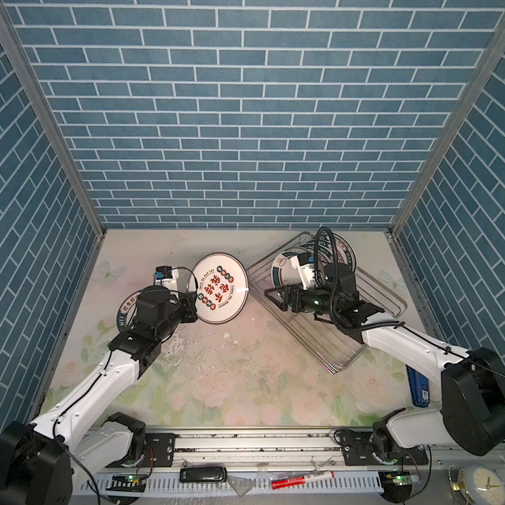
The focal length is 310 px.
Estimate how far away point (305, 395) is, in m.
0.843
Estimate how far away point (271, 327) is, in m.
0.970
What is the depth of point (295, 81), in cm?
84.5
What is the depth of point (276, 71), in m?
0.824
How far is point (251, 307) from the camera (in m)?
1.010
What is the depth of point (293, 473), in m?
0.719
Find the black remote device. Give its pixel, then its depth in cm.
(196, 474), 75.1 cm
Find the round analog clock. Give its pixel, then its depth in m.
(490, 486), 0.672 m
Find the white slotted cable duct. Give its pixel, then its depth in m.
(154, 486), 0.709 m
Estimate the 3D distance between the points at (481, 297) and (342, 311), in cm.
46.1
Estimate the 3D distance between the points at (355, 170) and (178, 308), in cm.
76.9
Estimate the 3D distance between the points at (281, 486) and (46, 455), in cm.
53.7
